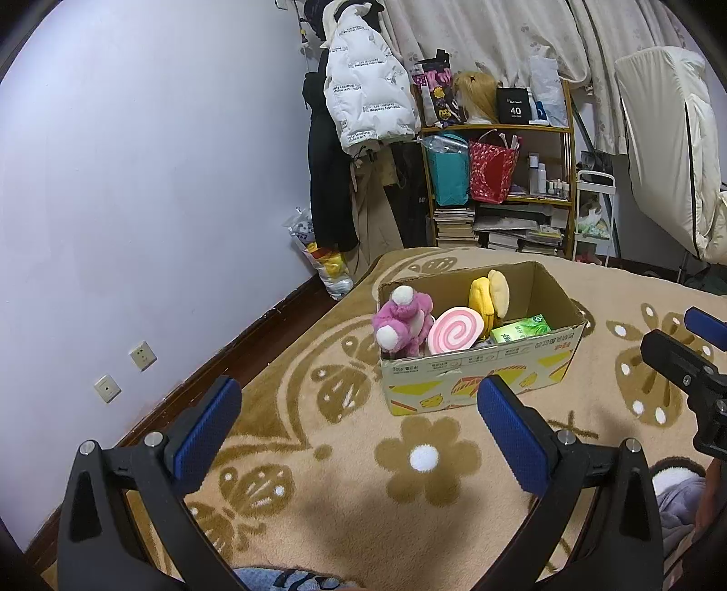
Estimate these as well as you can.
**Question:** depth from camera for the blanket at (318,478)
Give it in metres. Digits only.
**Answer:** 0.259

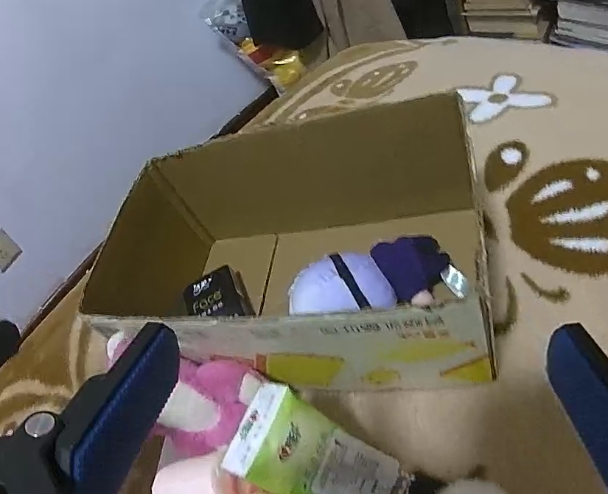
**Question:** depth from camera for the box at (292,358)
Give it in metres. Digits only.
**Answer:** 0.240

